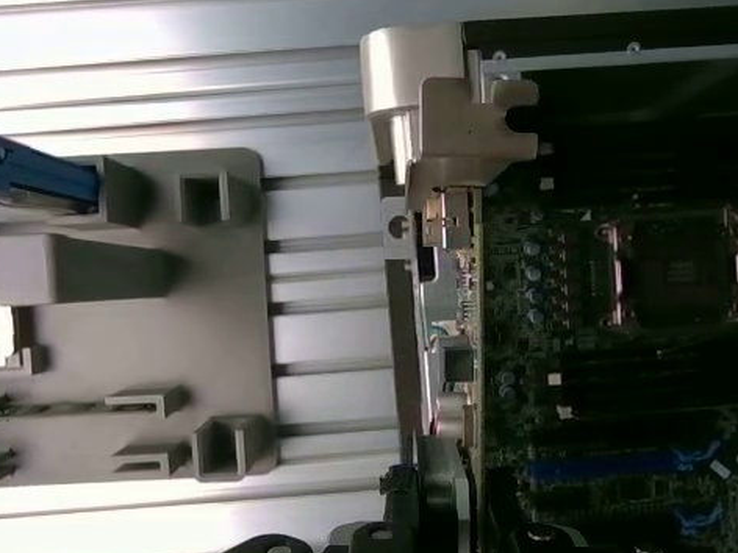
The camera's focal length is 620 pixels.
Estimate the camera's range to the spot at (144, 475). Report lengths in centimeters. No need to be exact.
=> around 38 cm
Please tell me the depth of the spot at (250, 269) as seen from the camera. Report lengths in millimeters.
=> around 396 mm
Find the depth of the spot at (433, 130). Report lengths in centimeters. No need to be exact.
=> around 14 cm
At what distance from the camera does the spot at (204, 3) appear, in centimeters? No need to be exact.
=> around 40 cm
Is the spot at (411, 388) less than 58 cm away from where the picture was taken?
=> yes
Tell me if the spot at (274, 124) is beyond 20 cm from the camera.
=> yes
